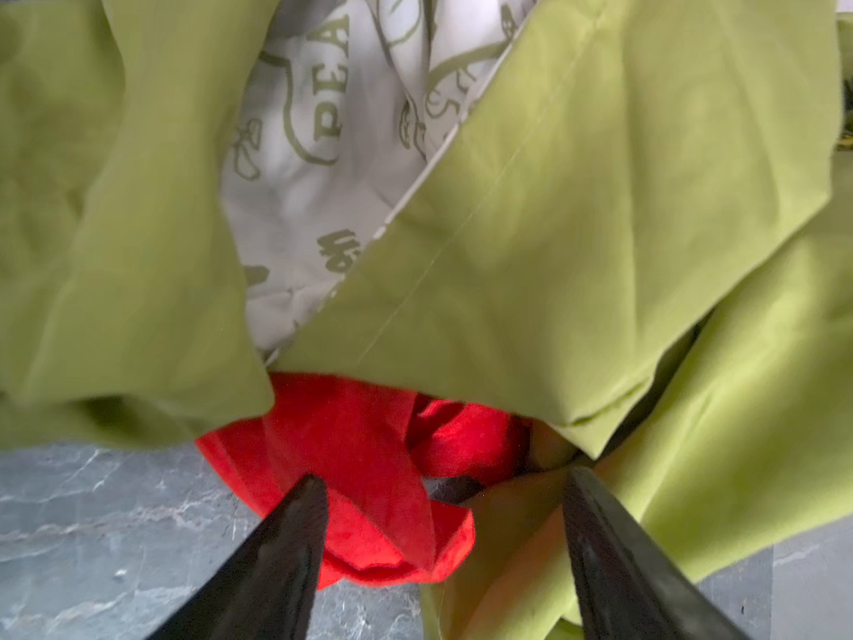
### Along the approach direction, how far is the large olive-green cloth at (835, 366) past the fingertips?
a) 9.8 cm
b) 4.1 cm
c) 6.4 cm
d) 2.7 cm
d) 2.7 cm

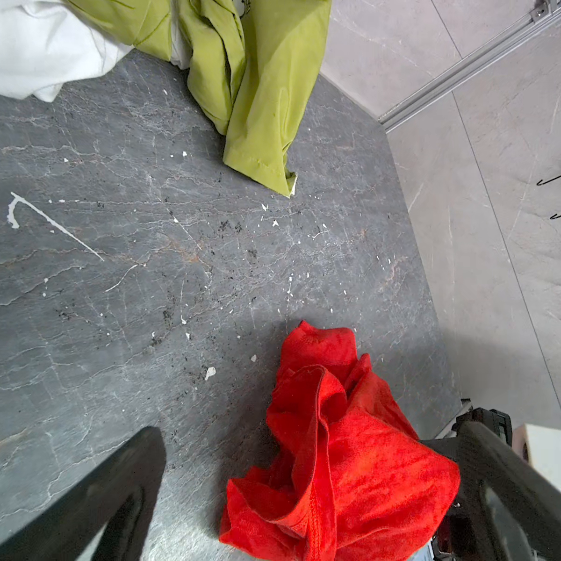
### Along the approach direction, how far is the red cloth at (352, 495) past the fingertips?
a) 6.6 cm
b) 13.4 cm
a) 6.6 cm

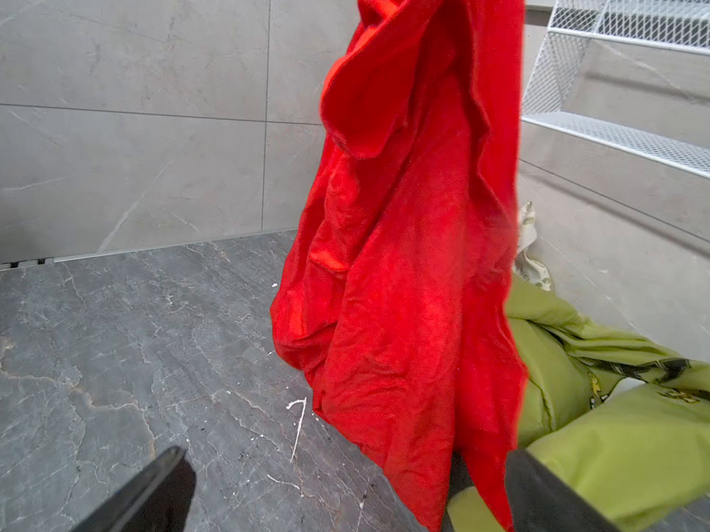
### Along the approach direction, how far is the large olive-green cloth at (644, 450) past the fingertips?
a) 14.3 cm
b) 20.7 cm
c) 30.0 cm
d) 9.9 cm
d) 9.9 cm

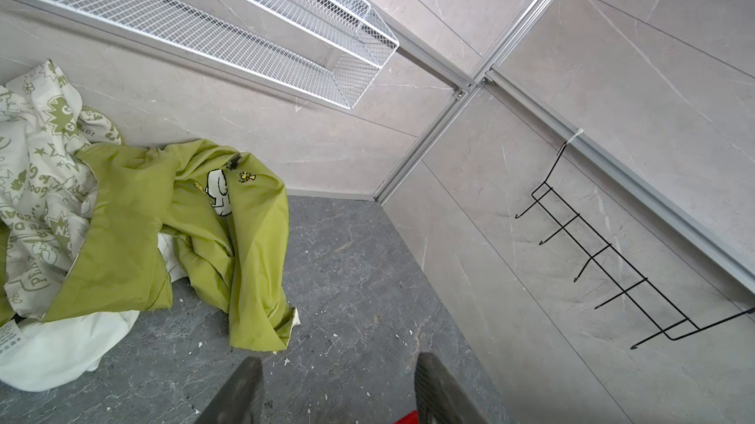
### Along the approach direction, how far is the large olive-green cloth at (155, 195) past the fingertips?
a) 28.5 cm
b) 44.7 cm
a) 28.5 cm

